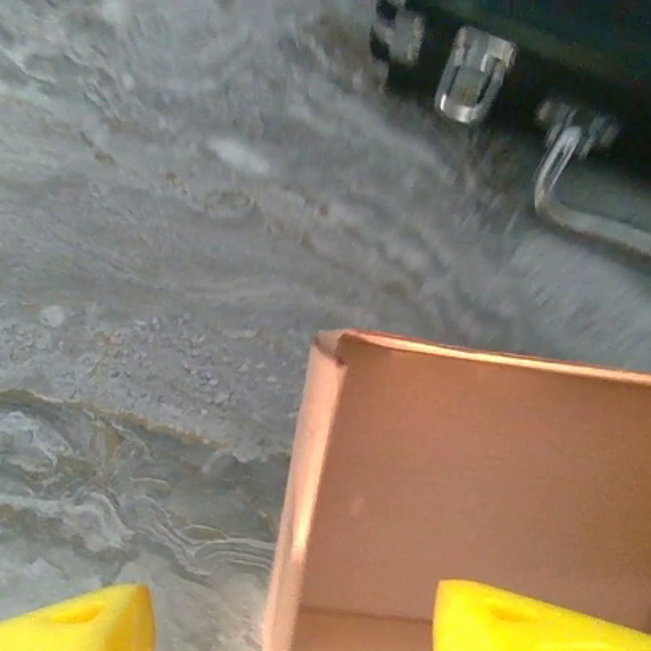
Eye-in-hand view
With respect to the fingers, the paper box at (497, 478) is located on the right.
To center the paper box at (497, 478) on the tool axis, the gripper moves 76 millimetres to the right and 58 millimetres down.
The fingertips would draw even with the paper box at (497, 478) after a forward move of 122 millimetres.
